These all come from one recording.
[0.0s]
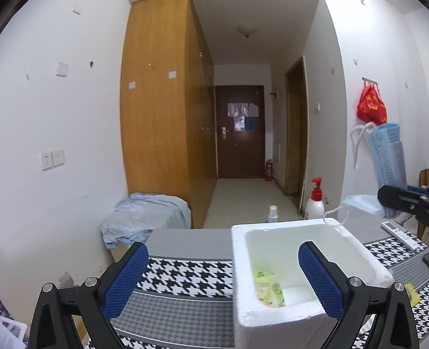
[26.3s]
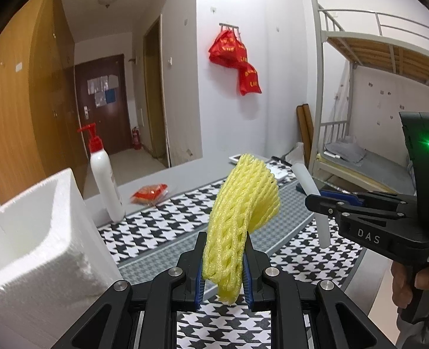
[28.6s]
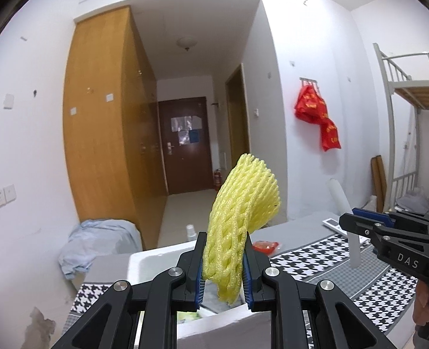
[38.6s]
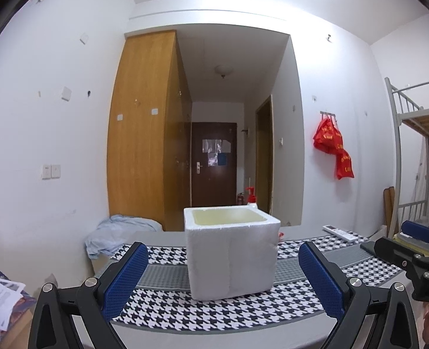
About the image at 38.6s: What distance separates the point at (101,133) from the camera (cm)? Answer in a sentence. The camera sees the point at (101,133) at a depth of 141.8 cm.
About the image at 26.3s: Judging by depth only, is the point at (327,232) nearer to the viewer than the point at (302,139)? yes
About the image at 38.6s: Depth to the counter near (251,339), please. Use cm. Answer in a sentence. The estimated depth of the counter near (251,339) from the camera is 19.2 cm.
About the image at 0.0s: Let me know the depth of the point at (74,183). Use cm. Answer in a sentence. The camera sees the point at (74,183) at a depth of 86.0 cm.
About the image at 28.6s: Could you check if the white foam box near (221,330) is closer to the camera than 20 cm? yes
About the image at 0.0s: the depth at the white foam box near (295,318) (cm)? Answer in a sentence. The estimated depth of the white foam box near (295,318) from the camera is 10.0 cm.
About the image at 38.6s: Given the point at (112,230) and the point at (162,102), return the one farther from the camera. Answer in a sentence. As for the point at (112,230) and the point at (162,102), the farther away is the point at (162,102).
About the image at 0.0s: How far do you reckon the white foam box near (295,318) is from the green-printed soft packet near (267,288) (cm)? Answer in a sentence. From the white foam box near (295,318) to the green-printed soft packet near (267,288) it is 14.3 cm.
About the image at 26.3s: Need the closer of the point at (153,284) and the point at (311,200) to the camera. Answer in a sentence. From the camera's viewpoint, the closer of the point at (153,284) and the point at (311,200) is the point at (153,284).
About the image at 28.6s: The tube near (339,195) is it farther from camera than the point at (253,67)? no
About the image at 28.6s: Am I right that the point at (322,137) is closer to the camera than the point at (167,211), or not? yes
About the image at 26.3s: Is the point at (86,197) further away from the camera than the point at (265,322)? yes
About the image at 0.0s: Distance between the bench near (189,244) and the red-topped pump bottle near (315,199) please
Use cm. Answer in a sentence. distance from the bench near (189,244) to the red-topped pump bottle near (315,199) is roughly 35.8 cm
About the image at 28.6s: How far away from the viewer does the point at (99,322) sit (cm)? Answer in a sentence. The distance from the camera to the point at (99,322) is 4.0 cm.
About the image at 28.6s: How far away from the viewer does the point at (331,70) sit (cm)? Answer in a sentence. Relative to the camera, the point at (331,70) sits at a depth of 134.7 cm.
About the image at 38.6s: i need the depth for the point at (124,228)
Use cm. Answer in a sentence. The camera is separated from the point at (124,228) by 133.5 cm.
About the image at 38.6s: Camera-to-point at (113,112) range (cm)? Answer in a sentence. In camera coordinates, the point at (113,112) has a depth of 152.3 cm.
